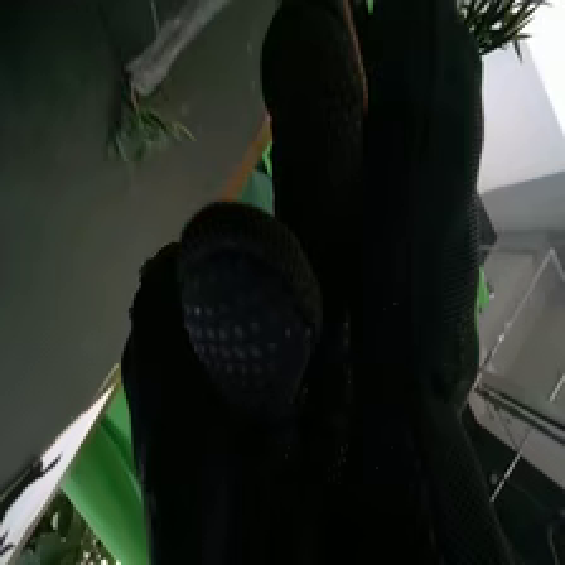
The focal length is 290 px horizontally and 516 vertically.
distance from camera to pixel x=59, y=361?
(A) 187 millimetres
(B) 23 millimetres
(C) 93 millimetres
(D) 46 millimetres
A
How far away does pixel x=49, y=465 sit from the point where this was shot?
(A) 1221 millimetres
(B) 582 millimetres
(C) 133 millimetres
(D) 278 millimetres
D
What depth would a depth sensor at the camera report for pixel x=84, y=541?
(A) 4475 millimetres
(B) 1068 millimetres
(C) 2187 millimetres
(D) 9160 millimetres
C
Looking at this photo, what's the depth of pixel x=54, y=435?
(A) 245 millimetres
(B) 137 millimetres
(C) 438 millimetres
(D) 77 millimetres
A
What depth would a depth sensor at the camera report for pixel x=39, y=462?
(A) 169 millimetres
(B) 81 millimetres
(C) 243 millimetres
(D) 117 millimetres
C
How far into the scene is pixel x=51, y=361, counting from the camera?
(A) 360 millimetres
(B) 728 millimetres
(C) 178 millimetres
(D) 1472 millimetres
C
